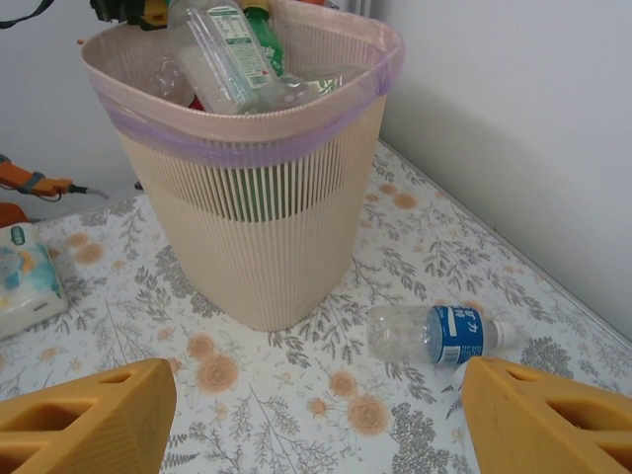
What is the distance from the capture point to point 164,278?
534 millimetres

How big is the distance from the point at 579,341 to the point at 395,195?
13.24 inches

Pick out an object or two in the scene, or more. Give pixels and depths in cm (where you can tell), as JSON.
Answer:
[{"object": "floral mat", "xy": [129, 327], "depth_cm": 48.0}, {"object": "clear crushed plastic bottle", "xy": [222, 54]}, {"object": "blue label", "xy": [434, 335], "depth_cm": 43.0}]

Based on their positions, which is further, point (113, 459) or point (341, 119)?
point (341, 119)

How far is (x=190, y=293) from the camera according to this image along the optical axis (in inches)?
20.37

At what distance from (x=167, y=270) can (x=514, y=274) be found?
492mm

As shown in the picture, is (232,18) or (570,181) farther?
(570,181)

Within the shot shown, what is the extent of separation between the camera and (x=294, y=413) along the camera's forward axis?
1.349 feet

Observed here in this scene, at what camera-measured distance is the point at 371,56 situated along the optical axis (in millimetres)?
398

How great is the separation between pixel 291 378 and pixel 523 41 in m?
0.528

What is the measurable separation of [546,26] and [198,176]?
47.7 cm

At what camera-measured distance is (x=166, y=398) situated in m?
0.090

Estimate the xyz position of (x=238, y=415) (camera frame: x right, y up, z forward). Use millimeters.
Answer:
(-83, -189, 408)

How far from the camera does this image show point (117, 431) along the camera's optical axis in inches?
2.72

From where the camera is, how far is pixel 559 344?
1.551ft

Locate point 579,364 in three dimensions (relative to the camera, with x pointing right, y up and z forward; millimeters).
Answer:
(309, -152, 454)

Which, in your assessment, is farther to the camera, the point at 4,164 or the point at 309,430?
the point at 4,164

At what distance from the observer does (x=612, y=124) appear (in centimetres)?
45.6
